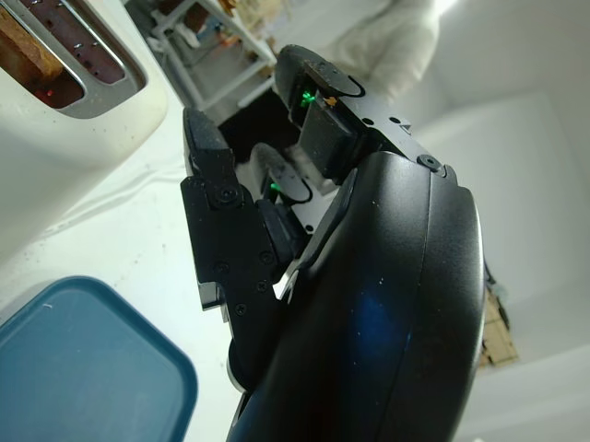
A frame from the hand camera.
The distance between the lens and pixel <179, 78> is 104 inches.
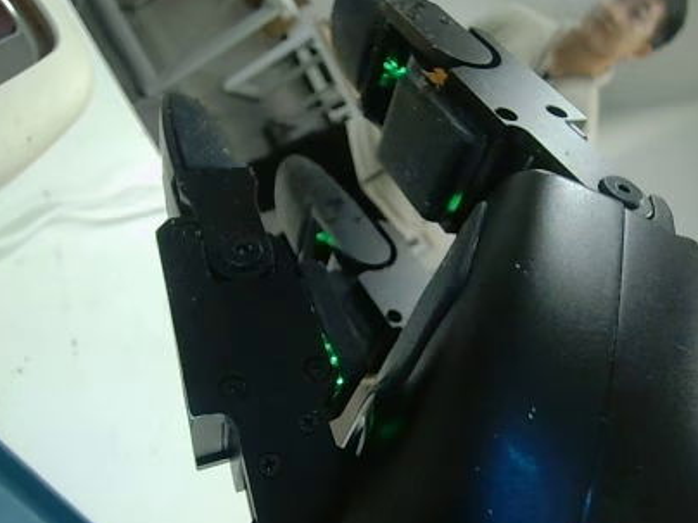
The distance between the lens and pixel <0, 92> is 5 inches.
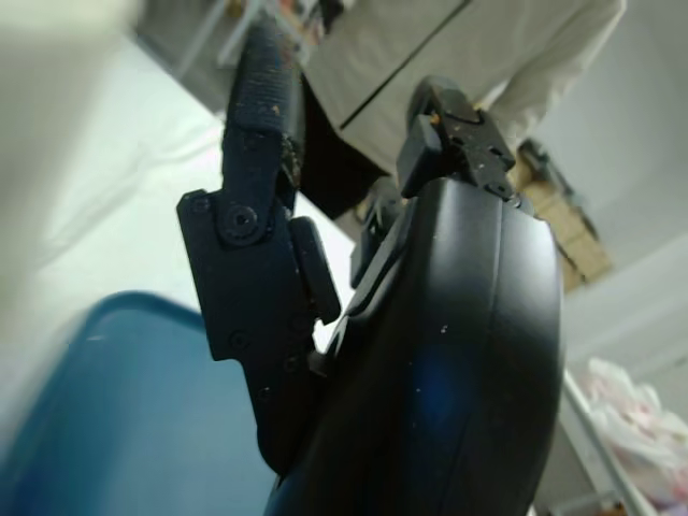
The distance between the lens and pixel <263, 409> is 3 inches.
